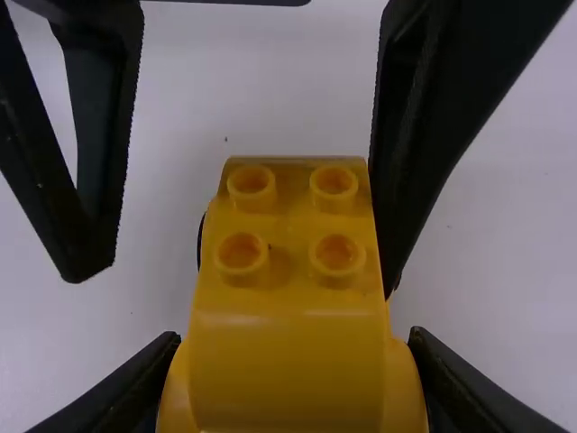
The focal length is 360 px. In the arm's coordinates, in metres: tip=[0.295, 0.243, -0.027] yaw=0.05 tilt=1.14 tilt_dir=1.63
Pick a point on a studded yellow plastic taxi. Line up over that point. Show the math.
Studded yellow plastic taxi: pixel (288, 361)
Spot straight below the gripper: (292, 350)
Gap right in the picture ≈ 0.000 m
Gap up in the picture ≈ -0.014 m
Picture right, in the arm's axes = (cos(yaw), sin(yaw)) = (cos(0.05), sin(0.05)) = (0.999, 0.050)
Picture up, in the arm's axes = (-sin(yaw), cos(yaw)) = (-0.050, 0.999)
Move = gap right × picture right + gap up × picture up = 0.000 × (0.999, 0.050) + (-0.014) × (-0.050, 0.999) = (0.001, -0.014) m
Target = tip + move = (0.295, 0.243) + (0.001, -0.014) = (0.296, 0.229) m
Distance to move = √(0.001² + (-0.014)²) = 0.014 m
Lined up already (within 0.02 m)? 0.014 < 0.02, so yes
